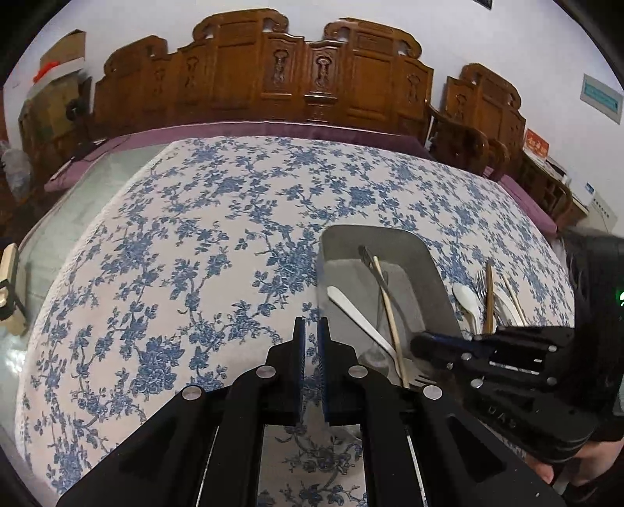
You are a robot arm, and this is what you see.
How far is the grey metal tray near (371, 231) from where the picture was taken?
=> Close to 26 cm.
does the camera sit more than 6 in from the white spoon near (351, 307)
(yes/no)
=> yes
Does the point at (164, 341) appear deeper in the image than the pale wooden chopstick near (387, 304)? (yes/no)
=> no
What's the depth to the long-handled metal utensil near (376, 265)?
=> That's 29 cm.
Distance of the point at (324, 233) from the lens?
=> I'd estimate 25 cm.
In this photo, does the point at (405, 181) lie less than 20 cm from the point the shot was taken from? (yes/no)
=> no
